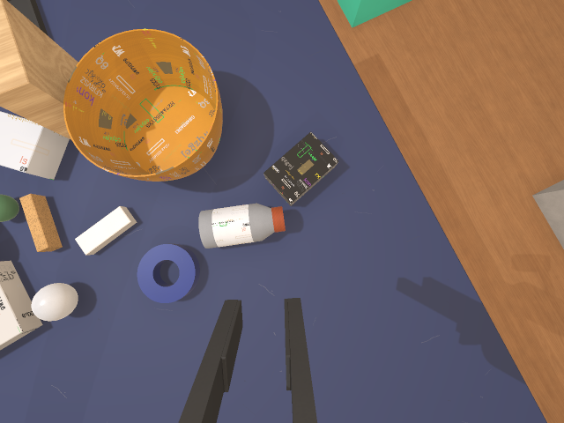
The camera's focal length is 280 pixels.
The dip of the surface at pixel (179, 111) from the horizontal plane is 0°.
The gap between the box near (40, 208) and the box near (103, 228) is 0.027 m.
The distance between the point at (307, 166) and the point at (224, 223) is 0.119 m.
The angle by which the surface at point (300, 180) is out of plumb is 90°.
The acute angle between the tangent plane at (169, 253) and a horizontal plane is 0°.
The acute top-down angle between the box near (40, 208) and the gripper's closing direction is 69°.
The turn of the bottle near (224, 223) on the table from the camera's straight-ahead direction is 87°.
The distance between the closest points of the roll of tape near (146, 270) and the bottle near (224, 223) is 0.022 m.
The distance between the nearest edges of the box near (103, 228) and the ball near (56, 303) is 0.039 m.
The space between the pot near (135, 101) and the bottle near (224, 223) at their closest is 0.046 m.
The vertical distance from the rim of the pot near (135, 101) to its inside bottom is 0.082 m.
